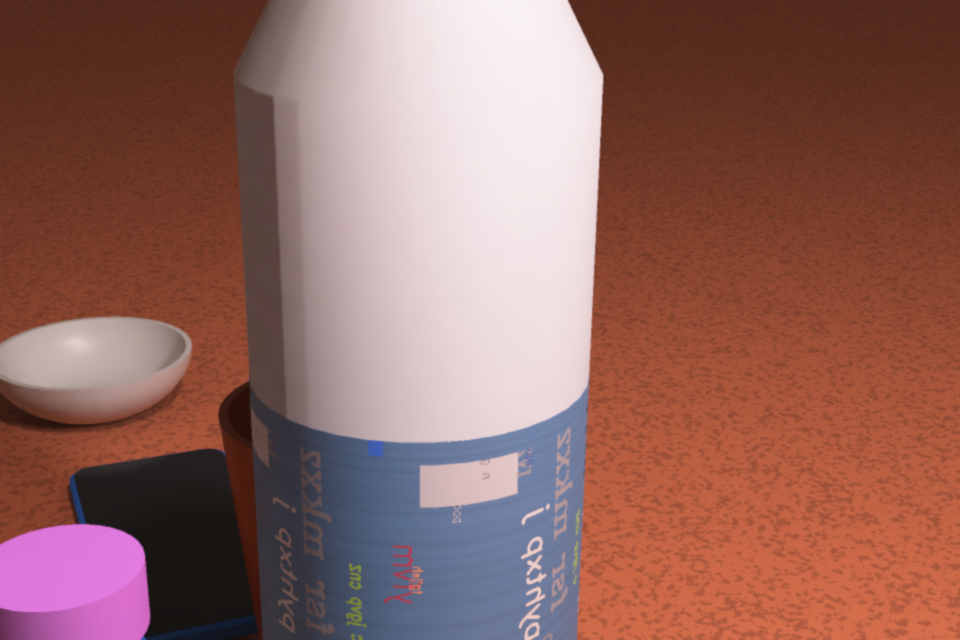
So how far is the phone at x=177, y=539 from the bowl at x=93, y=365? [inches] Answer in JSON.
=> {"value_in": 8.0}
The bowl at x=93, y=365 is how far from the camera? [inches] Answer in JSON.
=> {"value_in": 28.2}
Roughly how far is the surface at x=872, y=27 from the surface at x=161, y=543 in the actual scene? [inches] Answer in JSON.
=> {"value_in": 70.7}
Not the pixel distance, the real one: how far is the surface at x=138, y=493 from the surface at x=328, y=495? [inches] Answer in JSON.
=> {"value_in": 11.7}
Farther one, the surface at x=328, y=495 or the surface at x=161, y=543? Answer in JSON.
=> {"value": "surface at x=161, y=543"}
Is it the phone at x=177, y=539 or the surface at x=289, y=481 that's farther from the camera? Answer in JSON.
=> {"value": "phone at x=177, y=539"}
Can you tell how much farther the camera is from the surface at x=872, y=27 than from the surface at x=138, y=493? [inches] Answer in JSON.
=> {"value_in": 58.7}
